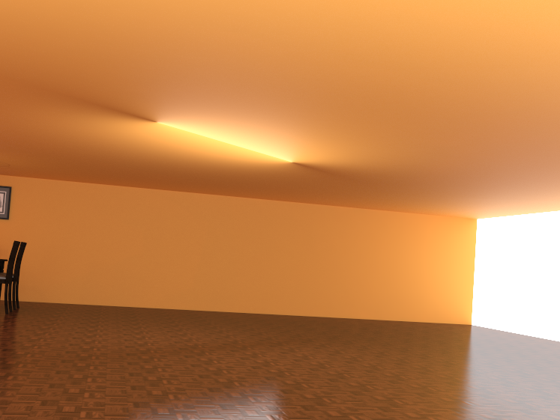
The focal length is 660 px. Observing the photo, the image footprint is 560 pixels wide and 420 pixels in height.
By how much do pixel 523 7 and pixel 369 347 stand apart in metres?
4.40

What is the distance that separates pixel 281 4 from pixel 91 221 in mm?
7331

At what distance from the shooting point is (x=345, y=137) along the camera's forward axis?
5028 millimetres

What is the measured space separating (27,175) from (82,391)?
6.28m

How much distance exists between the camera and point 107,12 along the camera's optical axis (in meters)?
2.80

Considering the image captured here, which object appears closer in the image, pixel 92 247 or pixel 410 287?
pixel 92 247

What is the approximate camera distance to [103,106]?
4.54 m

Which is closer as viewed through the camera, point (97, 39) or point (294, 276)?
point (97, 39)

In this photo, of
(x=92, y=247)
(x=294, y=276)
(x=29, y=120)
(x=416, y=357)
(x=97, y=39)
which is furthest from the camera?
(x=294, y=276)

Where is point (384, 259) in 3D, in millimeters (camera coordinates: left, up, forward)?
(-1643, -777, 10413)

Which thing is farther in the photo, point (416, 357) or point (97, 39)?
point (416, 357)

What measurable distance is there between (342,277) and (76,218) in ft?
13.3

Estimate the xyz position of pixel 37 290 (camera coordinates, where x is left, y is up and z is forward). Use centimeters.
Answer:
(335, -112, 912)

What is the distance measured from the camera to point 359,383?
4.20 m

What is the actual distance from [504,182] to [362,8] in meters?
4.59

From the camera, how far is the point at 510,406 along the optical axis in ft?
12.4

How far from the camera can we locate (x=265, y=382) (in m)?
3.98

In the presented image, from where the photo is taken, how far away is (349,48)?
305cm

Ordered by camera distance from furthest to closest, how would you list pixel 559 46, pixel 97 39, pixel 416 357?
pixel 416 357, pixel 97 39, pixel 559 46

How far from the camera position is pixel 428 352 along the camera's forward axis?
6.22m

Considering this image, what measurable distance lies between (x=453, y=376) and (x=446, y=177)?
2.43 meters

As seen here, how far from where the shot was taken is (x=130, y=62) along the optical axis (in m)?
3.48

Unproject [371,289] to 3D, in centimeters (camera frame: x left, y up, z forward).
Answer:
(-142, -124, 1033)
